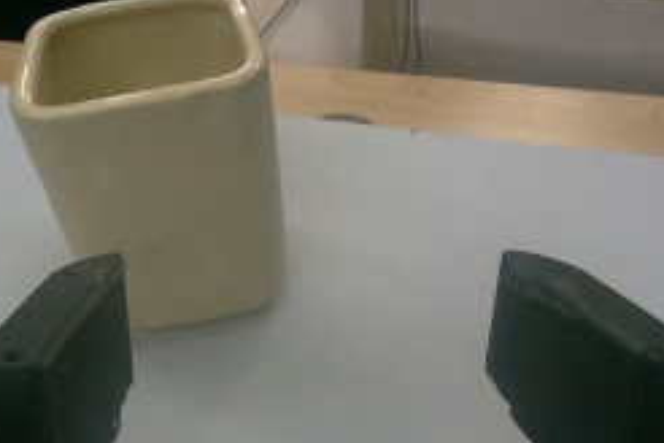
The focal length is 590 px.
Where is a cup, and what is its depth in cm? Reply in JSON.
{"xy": [103, 144], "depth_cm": 18.4}
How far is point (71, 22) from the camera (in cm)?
22.2
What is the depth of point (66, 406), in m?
0.076
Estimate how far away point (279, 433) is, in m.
0.217
